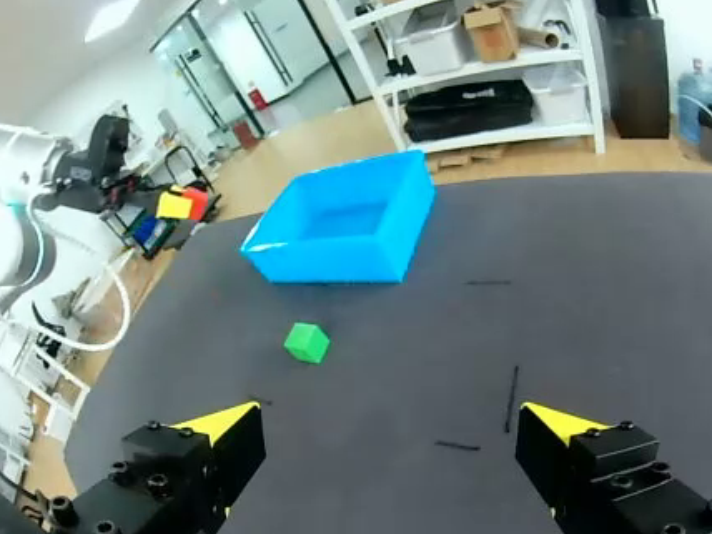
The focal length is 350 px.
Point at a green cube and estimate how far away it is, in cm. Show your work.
Pixel: (308, 341)
Edge pixels: (290, 334), (326, 352)
Apparent size = sqrt((326 - 290)^2 + (352 - 334)^2) = 40 px
Real size: about 4.2 cm
Depth = focal length * real size / apparent size = 350 * 4.2 / 40 = 36.8 cm
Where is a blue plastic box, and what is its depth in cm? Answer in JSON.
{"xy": [345, 223], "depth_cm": 51.3}
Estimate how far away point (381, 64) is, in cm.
292.2
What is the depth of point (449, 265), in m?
0.382
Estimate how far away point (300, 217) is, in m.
0.530
